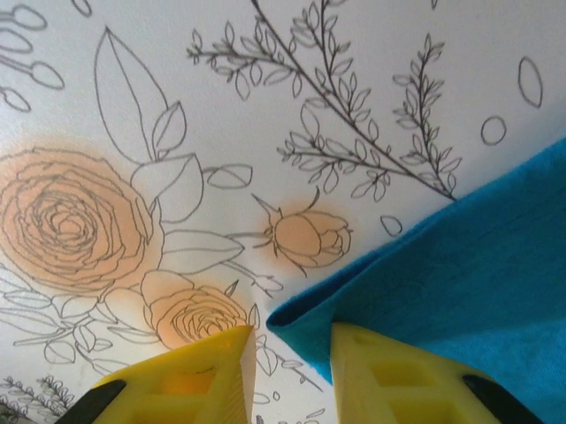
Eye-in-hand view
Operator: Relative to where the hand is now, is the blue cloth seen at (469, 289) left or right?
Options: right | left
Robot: right
